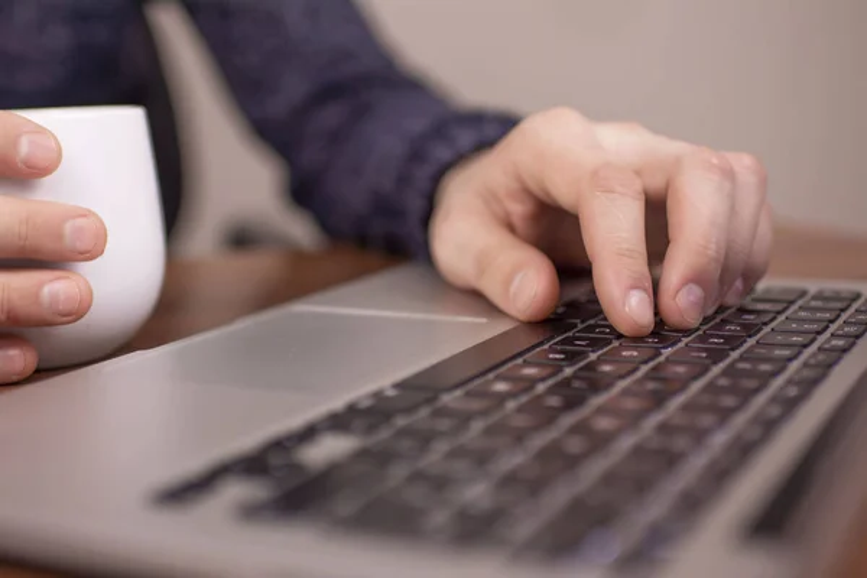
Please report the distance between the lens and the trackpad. roughly 41.1 cm
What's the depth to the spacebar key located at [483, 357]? roughly 39.2 cm
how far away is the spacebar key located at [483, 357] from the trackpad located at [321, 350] roughly 4.8 cm
